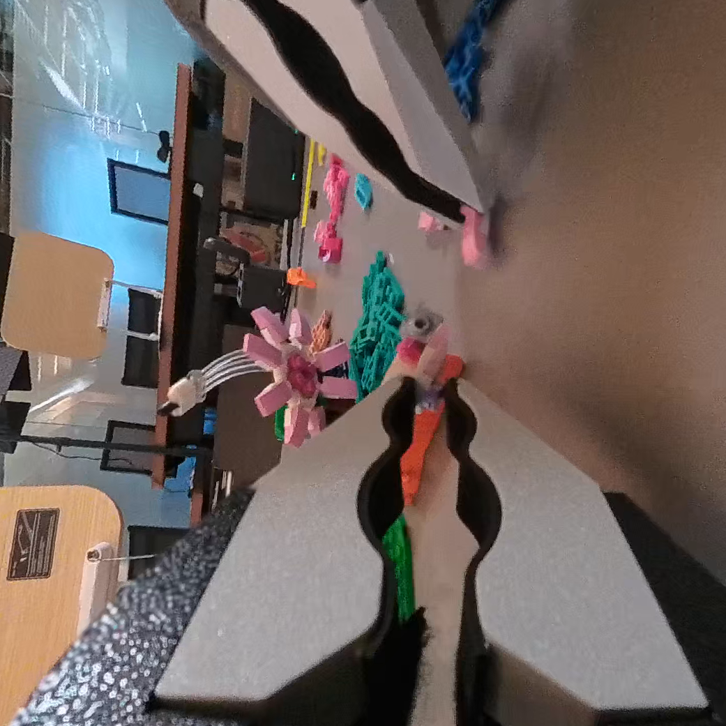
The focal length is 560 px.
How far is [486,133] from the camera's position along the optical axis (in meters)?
0.205

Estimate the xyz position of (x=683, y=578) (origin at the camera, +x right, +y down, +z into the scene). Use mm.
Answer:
(46, 31, 71)

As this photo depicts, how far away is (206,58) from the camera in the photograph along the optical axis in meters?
4.012

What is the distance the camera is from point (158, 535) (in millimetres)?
2531

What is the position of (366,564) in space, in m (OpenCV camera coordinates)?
(0.001, 0.030, 0.078)

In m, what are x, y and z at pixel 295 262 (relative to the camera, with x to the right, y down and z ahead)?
(-0.064, -0.096, 0.618)

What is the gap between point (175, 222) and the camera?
1.749m

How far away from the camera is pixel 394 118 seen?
16.9 centimetres

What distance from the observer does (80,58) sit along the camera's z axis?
3792 mm

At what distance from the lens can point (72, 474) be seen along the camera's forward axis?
12.355 ft

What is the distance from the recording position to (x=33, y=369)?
3.178m

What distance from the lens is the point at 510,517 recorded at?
85mm
